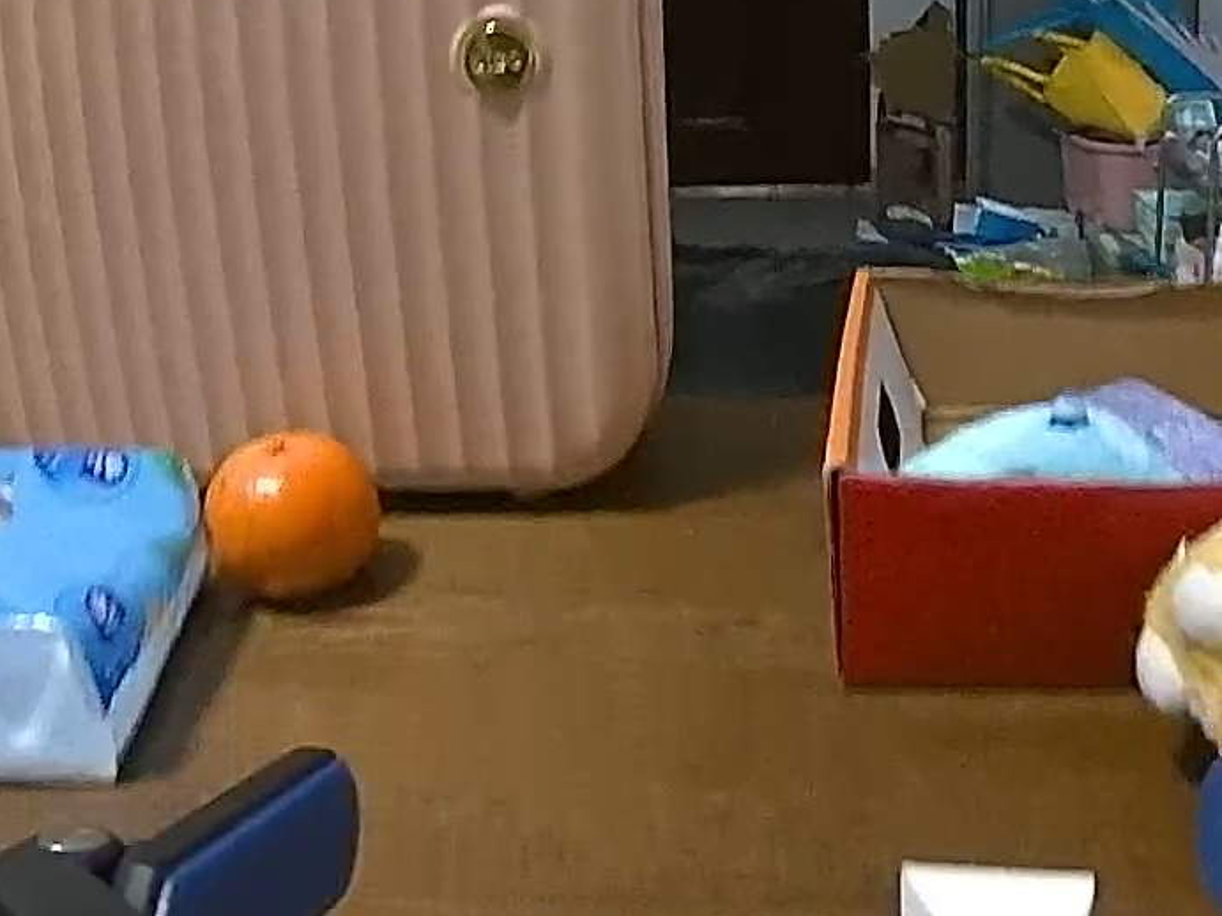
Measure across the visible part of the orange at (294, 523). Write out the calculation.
Real size ≈ 6.0 cm
Endpoints: (279, 432), (307, 602)
Size in pixels = √((307 - 279)² + (602 - 432)²) = 172 px
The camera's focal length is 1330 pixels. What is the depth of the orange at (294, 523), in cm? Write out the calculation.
Distance = focal length · real size / size in pixels = 1330 · 6.0 / 172 = 46.4 cm
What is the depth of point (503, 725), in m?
0.373
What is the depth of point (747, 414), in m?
0.603
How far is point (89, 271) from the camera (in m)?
0.467
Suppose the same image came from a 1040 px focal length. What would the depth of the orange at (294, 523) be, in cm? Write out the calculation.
Distance = focal length · real size / size in pixels = 1040 · 6.0 / 172 = 36.3 cm
